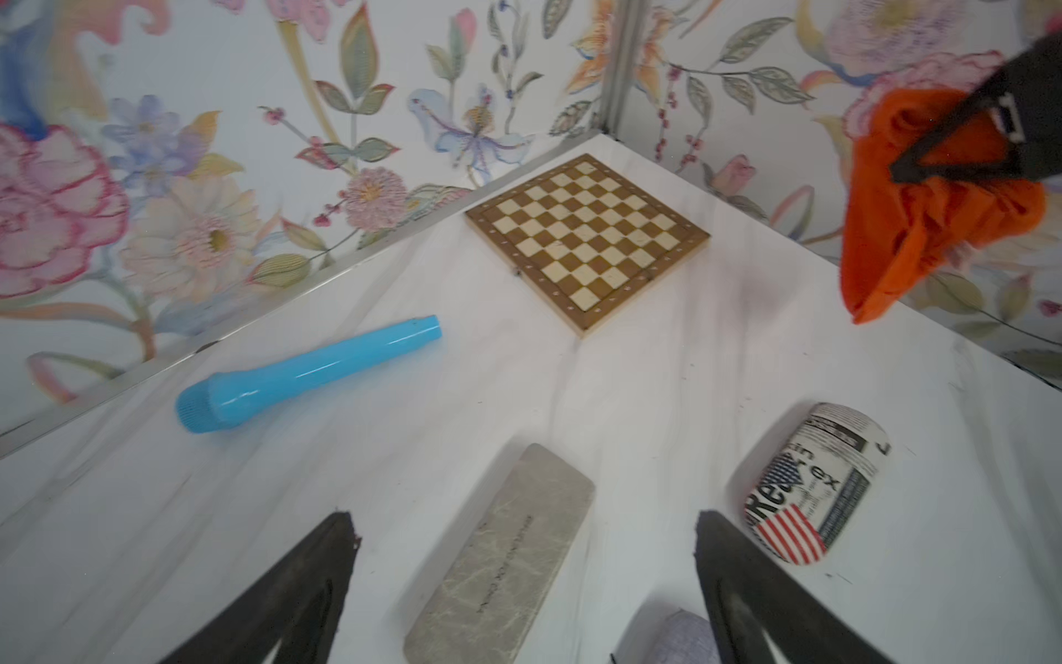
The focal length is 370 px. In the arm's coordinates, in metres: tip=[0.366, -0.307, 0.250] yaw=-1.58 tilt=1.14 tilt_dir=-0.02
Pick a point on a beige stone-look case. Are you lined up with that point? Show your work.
Beige stone-look case: pixel (506, 564)
Going straight down, the gripper lands at: (519, 599)
Offset right in the picture ≈ -0.009 m
Offset up in the picture ≈ 0.020 m
Picture right, in the arm's axes = (cos(yaw), sin(yaw)) = (cos(-1.58), sin(-1.58)) = (-0.009, -1.000)
Picture up, in the arm's axes = (-sin(yaw), cos(yaw)) = (1.000, -0.009)
Move = offset right × picture right + offset up × picture up = -0.009 × (-0.009, -1.000) + 0.020 × (1.000, -0.009) = (0.020, 0.009) m
Target = tip + move = (0.366, -0.307) + (0.020, 0.009) = (0.386, -0.298) m
Distance to move = √(0.020² + 0.009²) = 0.022 m
Lined up (within 0.02 m)? 0.022 ≥ 0.02, so no
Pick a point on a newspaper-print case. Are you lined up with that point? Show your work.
Newspaper-print case: pixel (816, 482)
Going straight down, the gripper lands at: (519, 599)
Offset right in the picture ≈ 0.243 m
Offset up in the picture ≈ 0.073 m
Picture right, in the arm's axes = (cos(yaw), sin(yaw)) = (cos(-1.58), sin(-1.58)) = (-0.009, -1.000)
Picture up, in the arm's axes = (-sin(yaw), cos(yaw)) = (1.000, -0.009)
Move = offset right × picture right + offset up × picture up = 0.243 × (-0.009, -1.000) + 0.073 × (1.000, -0.009) = (0.071, -0.244) m
Target = tip + move = (0.366, -0.307) + (0.071, -0.244) = (0.437, -0.551) m
Distance to move = √(0.071² + (-0.244)²) = 0.254 m
Lined up (within 0.02 m)? 0.254 ≥ 0.02, so no
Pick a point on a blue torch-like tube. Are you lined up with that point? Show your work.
Blue torch-like tube: pixel (305, 373)
Going straight down, the gripper lands at: (519, 599)
Offset right in the picture ≈ -0.201 m
Offset up in the picture ≈ 0.163 m
Picture right, in the arm's axes = (cos(yaw), sin(yaw)) = (cos(-1.58), sin(-1.58)) = (-0.009, -1.000)
Picture up, in the arm's axes = (-sin(yaw), cos(yaw)) = (1.000, -0.009)
Move = offset right × picture right + offset up × picture up = -0.201 × (-0.009, -1.000) + 0.163 × (1.000, -0.009) = (0.165, 0.200) m
Target = tip + move = (0.366, -0.307) + (0.165, 0.200) = (0.531, -0.107) m
Distance to move = √(0.165² + 0.200²) = 0.259 m
Lined up (within 0.02 m)? 0.259 ≥ 0.02, so no
